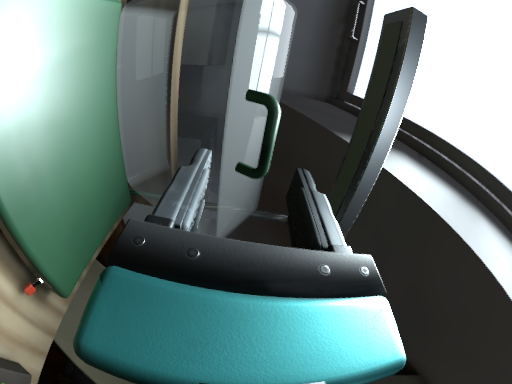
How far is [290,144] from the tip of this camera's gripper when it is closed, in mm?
660

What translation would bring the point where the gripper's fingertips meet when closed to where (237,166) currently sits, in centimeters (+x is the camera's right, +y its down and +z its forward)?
(-1.6, -1.5, 7.2)

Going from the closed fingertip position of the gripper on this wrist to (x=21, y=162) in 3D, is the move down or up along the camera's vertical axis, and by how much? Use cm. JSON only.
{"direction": "up", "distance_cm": 1.8}

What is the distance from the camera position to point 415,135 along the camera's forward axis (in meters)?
0.674

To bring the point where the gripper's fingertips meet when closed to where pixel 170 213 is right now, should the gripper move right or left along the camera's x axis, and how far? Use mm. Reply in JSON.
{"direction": "left", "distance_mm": 32}

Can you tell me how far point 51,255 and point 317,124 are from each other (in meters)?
0.705

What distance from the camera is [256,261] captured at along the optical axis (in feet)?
0.205

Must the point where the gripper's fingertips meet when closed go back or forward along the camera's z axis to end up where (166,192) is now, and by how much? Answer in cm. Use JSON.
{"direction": "back", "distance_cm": 6.0}

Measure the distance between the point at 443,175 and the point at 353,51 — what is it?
0.818 metres

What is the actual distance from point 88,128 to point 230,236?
5.335 feet

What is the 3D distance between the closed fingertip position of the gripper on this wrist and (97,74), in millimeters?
278

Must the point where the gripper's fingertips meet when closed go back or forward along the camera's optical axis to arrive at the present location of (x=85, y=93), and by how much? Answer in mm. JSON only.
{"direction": "forward", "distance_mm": 43}

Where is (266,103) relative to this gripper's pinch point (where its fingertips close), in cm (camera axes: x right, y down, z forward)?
(1.3, -6.6, 2.2)

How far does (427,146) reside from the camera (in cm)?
61.7

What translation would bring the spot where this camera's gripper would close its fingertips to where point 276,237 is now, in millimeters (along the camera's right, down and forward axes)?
(98, 223, 795)

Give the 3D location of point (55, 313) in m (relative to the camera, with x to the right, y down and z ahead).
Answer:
(-0.363, 0.220, 0.206)

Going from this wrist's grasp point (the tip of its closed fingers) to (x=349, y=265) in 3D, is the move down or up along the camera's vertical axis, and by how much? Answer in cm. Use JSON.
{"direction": "down", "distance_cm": 4.0}

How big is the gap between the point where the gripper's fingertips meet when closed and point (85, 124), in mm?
258

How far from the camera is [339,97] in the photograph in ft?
3.496

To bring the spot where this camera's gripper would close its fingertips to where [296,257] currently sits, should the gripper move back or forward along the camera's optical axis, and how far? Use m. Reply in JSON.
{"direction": "back", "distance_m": 0.086}
